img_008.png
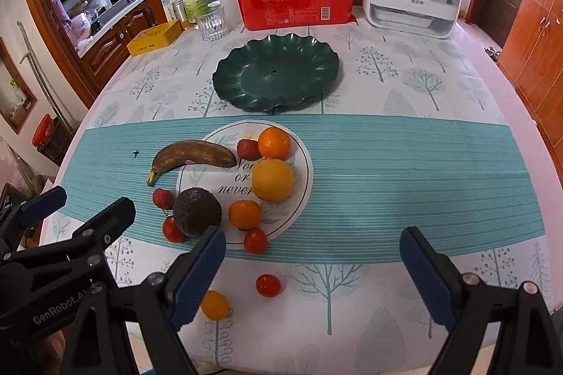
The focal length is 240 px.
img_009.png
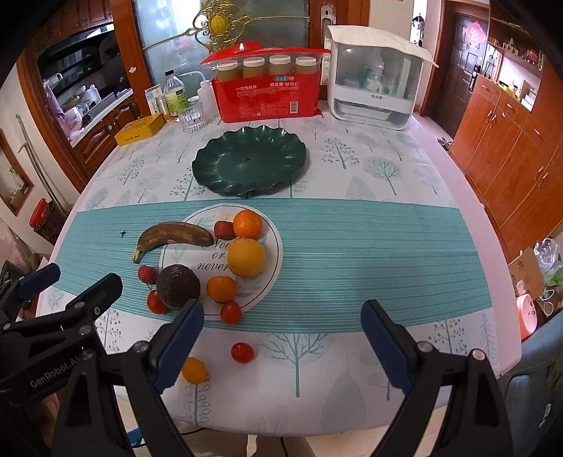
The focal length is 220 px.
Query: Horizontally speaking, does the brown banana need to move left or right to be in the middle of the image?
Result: right
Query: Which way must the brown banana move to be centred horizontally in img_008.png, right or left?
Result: right
